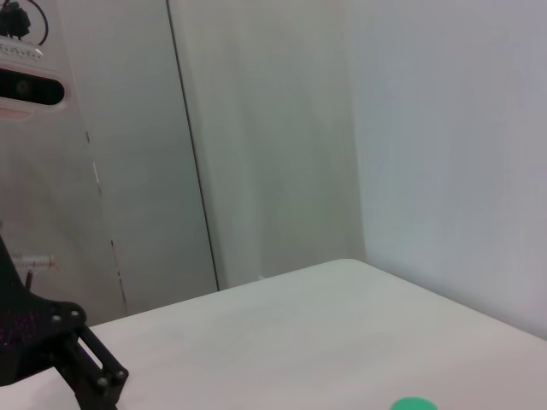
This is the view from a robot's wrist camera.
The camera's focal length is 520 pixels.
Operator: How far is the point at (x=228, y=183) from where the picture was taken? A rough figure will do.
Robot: 178 cm.
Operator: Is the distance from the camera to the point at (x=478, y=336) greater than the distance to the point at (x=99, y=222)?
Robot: no
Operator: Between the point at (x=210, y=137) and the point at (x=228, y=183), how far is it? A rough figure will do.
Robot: About 20 cm.
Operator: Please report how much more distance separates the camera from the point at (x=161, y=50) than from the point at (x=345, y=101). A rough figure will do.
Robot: The point at (x=161, y=50) is farther by 98 cm.
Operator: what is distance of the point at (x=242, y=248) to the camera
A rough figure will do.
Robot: Somewhere near 179 cm.
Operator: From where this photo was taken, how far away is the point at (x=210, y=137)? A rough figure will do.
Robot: Estimated at 185 cm.
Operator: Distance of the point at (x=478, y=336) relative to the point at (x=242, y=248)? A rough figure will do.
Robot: About 128 cm apart.
